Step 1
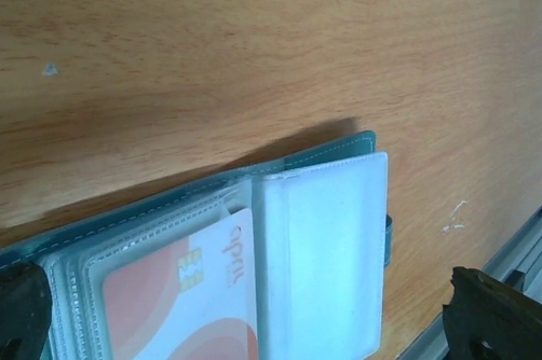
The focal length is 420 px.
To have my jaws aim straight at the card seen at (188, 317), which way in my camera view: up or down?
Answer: Down.
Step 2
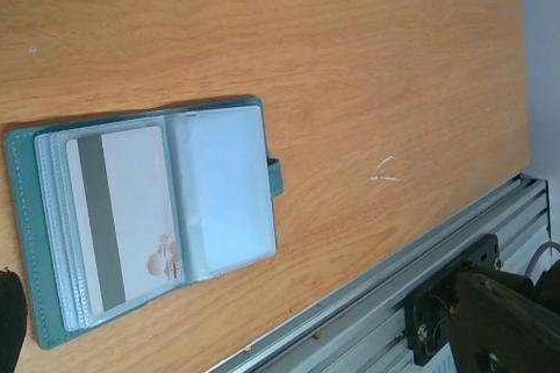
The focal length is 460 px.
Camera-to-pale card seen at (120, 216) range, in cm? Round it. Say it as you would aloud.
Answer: Twenty-three centimetres.
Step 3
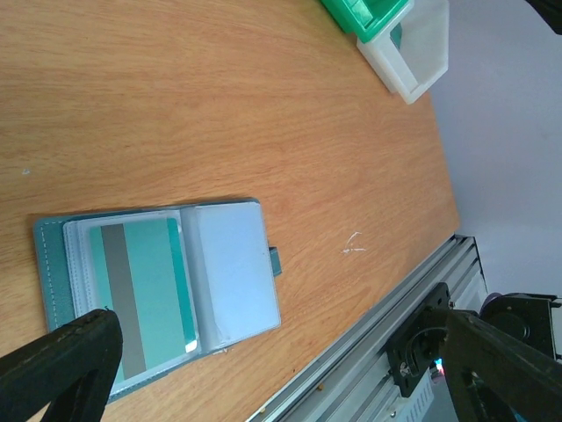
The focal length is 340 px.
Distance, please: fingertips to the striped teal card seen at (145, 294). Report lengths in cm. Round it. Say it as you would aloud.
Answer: Thirteen centimetres.
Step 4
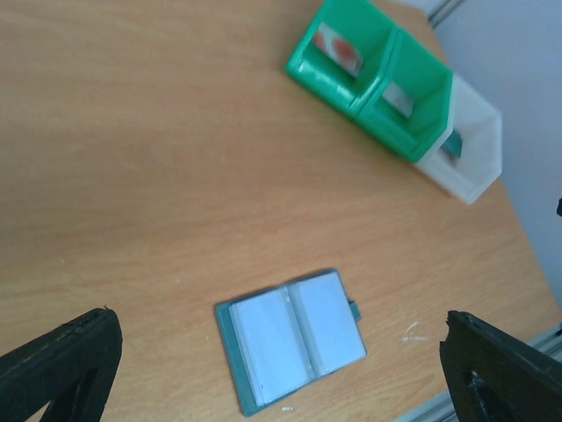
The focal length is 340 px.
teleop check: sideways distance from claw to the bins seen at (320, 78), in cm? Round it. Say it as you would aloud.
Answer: Five centimetres right.
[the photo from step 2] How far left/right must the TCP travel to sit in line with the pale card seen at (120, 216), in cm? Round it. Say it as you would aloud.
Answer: Six centimetres left.
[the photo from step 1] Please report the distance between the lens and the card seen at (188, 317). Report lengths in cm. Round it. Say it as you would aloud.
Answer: Twelve centimetres.
